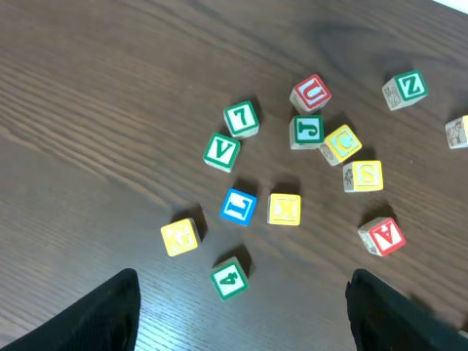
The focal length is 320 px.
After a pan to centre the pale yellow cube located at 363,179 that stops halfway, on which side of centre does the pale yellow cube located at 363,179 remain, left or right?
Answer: right
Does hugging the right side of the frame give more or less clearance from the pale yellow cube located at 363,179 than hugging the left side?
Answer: less
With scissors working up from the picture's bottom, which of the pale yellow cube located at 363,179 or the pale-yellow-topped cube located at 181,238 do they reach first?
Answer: the pale-yellow-topped cube
